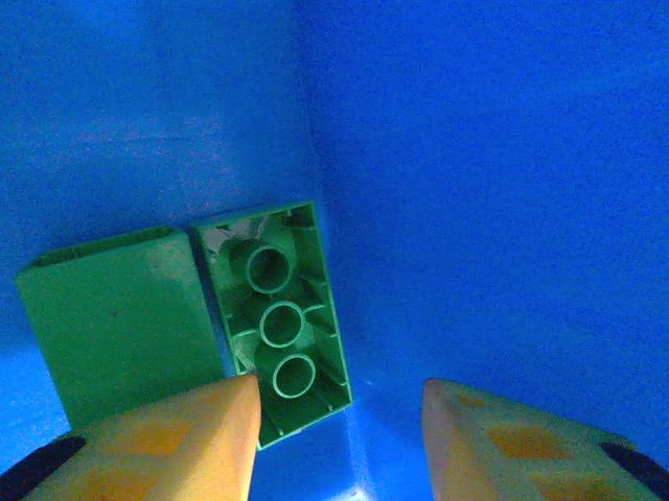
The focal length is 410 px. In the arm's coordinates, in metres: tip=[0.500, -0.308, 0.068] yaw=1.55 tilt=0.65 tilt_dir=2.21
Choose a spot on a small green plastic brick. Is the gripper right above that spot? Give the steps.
Small green plastic brick: pixel (266, 261)
Going straight down, the gripper lands at: (296, 365)
Error right in the picture ~ -0.008 m
Error up in the picture ~ 0.029 m
Picture right, in the arm's axes = (cos(yaw), sin(yaw)) = (cos(1.55), sin(1.55)) = (0.021, 1.000)
Picture up, in the arm's axes = (-sin(yaw), cos(yaw)) = (-1.000, 0.021)
Move = error right * picture right + error up * picture up = -0.008 * (0.021, 1.000) + 0.029 * (-1.000, 0.021) = (-0.029, -0.007) m
Target = tip + move = (0.500, -0.308) + (-0.029, -0.007) = (0.471, -0.315) m
Length of the move = sqrt((-0.029)**2 + (-0.007)**2) = 0.030 m
Lined up (within 0.02 m)? 0.030 >= 0.02, so no
